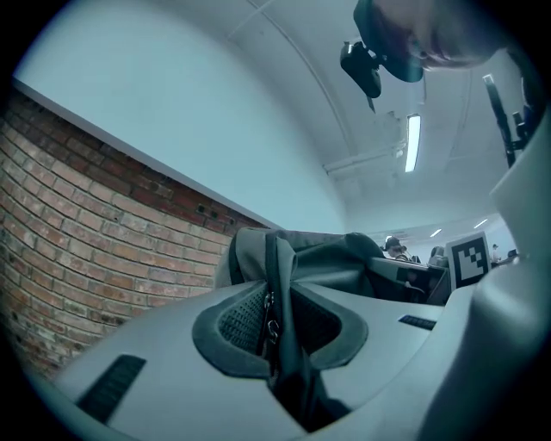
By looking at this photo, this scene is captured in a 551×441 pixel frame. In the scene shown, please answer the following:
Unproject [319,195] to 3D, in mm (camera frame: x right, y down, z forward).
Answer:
(585, -305, 1663)

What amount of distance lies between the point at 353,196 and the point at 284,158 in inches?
113.73

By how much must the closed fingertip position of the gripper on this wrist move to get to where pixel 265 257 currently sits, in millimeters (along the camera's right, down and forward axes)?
(-17, -17, 4)

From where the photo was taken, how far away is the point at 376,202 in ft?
9.47

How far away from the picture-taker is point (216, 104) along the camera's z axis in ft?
1.91

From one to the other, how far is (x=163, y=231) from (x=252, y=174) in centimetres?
55.7

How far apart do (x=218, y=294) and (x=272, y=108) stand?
58.77 inches

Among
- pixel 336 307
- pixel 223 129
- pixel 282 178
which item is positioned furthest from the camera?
pixel 282 178

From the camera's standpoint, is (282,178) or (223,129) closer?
(223,129)

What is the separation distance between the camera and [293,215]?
3.428ft

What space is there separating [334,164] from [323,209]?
89.7 cm

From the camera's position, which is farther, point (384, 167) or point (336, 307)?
point (384, 167)

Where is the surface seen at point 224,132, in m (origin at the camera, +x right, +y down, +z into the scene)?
(-0.285, -0.477, 0.619)

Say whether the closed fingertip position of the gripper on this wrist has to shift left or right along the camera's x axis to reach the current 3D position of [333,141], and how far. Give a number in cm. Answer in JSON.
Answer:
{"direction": "right", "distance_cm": 94.9}

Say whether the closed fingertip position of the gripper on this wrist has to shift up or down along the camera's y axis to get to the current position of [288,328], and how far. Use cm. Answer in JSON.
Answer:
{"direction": "down", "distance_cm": 3.7}

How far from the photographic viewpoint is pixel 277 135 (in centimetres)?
104.7

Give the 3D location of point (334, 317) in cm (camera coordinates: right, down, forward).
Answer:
(3.2, 5.4, 5.7)

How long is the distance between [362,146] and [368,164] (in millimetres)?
412

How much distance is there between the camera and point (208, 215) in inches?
25.30

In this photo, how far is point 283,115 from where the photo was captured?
1203 millimetres

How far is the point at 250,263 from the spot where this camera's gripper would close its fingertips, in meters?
0.03

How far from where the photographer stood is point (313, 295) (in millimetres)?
80

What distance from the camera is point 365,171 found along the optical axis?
232.8cm

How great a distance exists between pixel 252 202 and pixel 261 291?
0.65 metres

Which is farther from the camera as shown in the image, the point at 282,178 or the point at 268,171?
the point at 282,178

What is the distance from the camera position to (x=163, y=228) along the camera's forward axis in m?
0.46

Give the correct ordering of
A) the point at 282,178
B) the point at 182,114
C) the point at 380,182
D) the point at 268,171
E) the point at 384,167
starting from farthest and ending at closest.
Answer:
the point at 380,182 > the point at 384,167 > the point at 282,178 > the point at 268,171 > the point at 182,114
